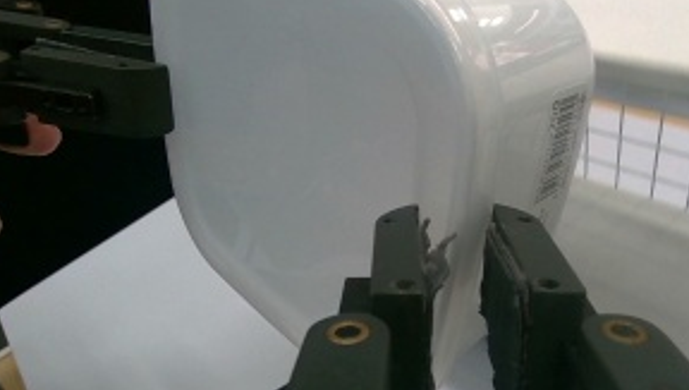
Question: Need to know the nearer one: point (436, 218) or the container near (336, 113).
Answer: point (436, 218)

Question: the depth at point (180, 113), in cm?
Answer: 18.6 cm

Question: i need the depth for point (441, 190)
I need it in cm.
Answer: 9.9 cm

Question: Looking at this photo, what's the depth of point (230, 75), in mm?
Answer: 161 mm

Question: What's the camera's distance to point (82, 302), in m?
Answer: 0.471 m

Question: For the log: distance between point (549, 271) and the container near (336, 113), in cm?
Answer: 7.0 cm

